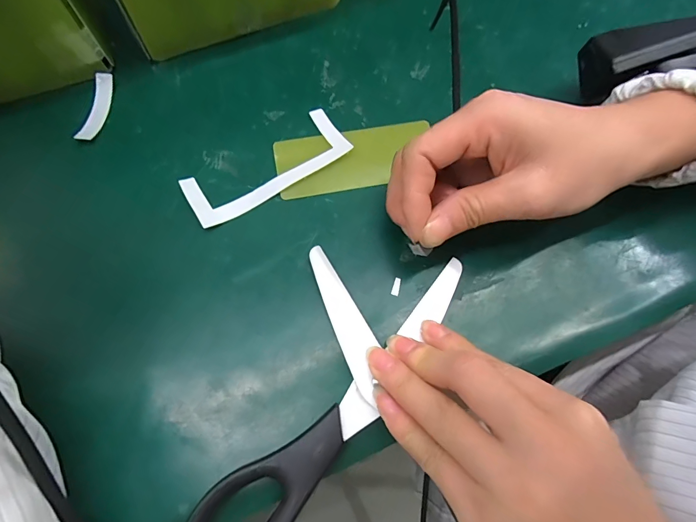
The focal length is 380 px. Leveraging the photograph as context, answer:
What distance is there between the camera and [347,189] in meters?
0.22

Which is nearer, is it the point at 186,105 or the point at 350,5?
the point at 186,105

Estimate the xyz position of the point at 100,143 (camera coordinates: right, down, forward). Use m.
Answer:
(-0.147, -0.070, 0.228)

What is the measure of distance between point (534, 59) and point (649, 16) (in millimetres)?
107

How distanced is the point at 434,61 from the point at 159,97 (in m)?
0.18

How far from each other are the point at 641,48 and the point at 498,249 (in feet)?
0.44

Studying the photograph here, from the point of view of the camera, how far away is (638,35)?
21.5cm

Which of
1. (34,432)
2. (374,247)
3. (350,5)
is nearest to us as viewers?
(34,432)

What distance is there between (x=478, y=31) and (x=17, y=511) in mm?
348

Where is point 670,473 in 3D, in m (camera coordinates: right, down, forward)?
(0.127, 0.084, 0.152)

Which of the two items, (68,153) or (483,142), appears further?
(68,153)

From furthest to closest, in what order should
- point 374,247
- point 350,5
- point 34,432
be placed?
point 350,5, point 374,247, point 34,432

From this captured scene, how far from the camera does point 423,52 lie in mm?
261

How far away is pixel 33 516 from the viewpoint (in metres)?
0.13

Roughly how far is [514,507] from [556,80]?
0.828ft

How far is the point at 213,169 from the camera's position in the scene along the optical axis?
22.7 cm

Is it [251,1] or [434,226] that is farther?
[251,1]

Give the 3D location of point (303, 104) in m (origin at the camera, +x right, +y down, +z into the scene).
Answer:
(-0.028, -0.099, 0.244)

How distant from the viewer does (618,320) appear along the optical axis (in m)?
0.20

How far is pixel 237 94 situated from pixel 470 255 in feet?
0.57

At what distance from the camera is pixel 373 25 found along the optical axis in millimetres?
266

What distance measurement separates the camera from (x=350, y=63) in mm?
259

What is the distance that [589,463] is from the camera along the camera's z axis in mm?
118
